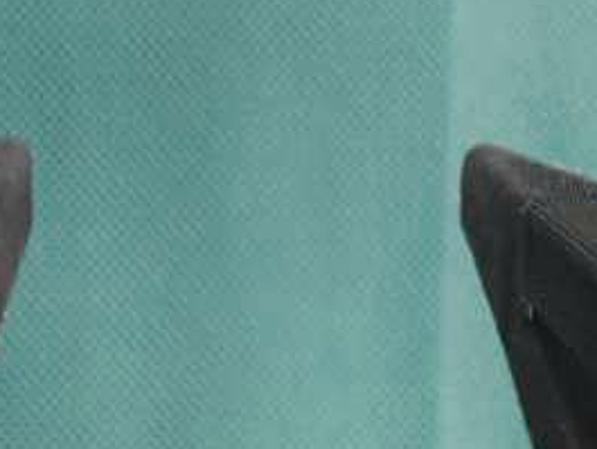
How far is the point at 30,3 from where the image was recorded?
0.217 meters

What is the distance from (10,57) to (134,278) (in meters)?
0.039

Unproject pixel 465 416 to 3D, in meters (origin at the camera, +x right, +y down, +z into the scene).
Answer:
(0.026, 0.030, 0.233)

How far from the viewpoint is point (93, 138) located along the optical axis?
22.0cm

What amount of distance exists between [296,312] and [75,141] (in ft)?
0.144

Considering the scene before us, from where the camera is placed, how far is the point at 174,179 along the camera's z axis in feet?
0.731

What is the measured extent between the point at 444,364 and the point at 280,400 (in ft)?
0.088

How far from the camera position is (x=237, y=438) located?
8.97 inches

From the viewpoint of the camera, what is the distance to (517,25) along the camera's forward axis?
0.229m

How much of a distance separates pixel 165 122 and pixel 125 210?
1.5 cm

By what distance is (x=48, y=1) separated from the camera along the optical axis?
0.217 m

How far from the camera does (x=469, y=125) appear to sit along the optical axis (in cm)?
22.9

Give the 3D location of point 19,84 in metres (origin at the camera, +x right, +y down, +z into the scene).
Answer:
(-0.043, -0.021, 0.218)

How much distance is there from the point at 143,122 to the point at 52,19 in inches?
0.83

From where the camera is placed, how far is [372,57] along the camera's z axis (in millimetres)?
226

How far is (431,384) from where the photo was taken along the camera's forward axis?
0.760 feet

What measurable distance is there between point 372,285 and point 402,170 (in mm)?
19

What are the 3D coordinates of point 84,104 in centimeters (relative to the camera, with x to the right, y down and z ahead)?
(-3.3, -1.8, 22.0)
